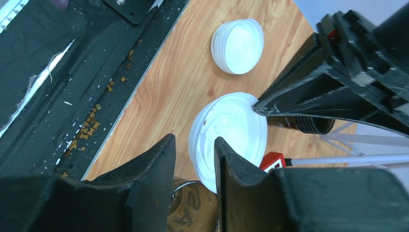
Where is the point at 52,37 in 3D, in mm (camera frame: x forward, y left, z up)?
(243, 177, 92)

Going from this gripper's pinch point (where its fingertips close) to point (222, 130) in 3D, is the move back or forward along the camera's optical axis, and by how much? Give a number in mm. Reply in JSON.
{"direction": "forward", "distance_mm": 38}

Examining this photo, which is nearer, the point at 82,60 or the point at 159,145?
the point at 159,145

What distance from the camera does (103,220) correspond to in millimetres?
51

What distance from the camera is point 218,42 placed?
0.346 meters

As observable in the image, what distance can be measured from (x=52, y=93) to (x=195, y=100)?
20.2 centimetres

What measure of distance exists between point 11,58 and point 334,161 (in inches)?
21.22

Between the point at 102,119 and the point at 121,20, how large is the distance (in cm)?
14.3

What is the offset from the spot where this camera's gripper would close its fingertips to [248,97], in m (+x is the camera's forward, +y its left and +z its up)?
(0.044, -0.048, 0.034)

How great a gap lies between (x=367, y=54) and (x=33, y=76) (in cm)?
30.9

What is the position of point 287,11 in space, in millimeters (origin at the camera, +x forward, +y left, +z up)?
(506, -209, 256)

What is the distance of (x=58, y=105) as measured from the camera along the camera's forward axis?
249 mm

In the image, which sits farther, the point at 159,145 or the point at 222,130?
the point at 222,130

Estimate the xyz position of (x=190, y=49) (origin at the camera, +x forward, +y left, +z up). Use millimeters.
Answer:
(354, 20, 111)

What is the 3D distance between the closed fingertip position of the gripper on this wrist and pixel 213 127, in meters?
0.033

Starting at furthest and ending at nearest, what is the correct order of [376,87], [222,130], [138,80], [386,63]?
[138,80], [222,130], [376,87], [386,63]

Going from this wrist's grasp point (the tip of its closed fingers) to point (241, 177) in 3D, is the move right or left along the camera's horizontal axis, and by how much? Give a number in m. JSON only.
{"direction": "right", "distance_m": 0.020}

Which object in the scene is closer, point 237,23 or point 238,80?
point 237,23

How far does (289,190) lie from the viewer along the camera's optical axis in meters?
0.033

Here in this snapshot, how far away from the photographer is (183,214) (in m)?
0.307

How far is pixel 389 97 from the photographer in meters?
0.135

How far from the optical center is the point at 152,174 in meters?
0.084

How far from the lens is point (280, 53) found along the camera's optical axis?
489mm

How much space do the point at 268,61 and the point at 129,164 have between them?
0.436m

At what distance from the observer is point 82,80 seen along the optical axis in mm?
263

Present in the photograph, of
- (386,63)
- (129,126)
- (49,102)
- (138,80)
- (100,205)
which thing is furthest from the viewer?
(138,80)

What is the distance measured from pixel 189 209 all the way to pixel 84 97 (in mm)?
213
